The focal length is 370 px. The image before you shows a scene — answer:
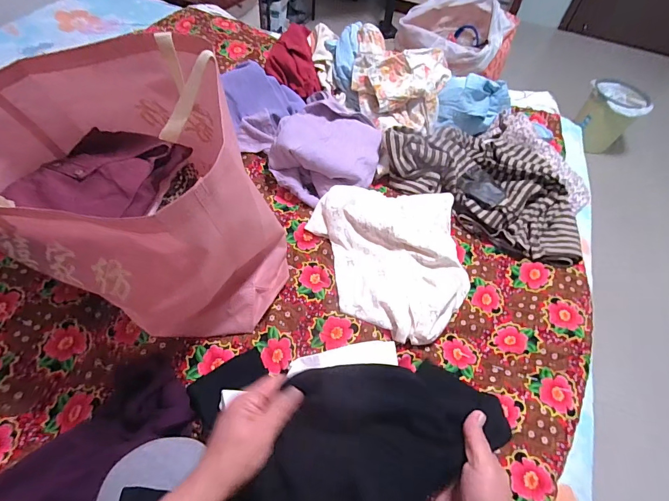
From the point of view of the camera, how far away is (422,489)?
0.34 m

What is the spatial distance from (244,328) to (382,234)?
0.30 m

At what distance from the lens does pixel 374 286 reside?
2.160 ft

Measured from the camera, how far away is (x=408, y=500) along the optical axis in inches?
13.20

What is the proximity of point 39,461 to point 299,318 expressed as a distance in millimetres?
393

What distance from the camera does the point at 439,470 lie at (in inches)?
13.76

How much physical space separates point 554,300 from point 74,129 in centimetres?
91.0

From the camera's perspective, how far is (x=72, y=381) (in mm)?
561

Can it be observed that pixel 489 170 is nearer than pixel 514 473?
No

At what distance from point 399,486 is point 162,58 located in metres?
0.64

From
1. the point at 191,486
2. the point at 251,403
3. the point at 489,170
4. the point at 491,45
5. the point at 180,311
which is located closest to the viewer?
the point at 191,486

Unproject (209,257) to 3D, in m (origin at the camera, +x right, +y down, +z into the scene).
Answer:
(-0.152, 0.009, 0.445)

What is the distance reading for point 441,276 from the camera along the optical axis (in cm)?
67.0

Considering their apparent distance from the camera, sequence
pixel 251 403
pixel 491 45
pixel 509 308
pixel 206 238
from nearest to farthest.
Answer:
pixel 251 403 < pixel 206 238 < pixel 509 308 < pixel 491 45

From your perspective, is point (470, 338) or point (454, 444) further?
point (470, 338)

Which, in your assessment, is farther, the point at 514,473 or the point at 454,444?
the point at 514,473

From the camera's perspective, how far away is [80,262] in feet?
1.62

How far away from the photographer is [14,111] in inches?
21.03

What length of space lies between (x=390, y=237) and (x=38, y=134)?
1.997 ft

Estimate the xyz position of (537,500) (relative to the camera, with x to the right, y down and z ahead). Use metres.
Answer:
(0.288, 0.354, 0.522)

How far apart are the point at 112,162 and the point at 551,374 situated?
822 millimetres

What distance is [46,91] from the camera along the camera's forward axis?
0.55 metres

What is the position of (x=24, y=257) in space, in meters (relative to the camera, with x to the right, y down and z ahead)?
(-0.445, 0.010, 0.527)
